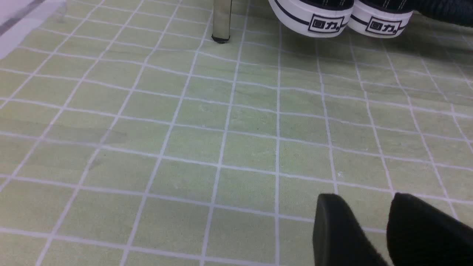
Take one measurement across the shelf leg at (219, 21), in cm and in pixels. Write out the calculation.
Actual size ~ 2.1 cm
Endpoints: (212, 21), (230, 22)
Apparent size = sqrt((230 - 212)**2 + (22 - 21)**2) = 18 px
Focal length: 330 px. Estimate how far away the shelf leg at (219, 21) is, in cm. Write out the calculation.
Depth = focal length * actual size / apparent size = 330 * 2.1 / 18 = 38.5 cm
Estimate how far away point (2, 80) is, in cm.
31.3
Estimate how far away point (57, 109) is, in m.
0.295
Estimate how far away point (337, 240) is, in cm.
9.0
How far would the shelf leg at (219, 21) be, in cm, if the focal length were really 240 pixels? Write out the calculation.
Depth = focal length * actual size / apparent size = 240 * 2.1 / 18 = 28.0 cm
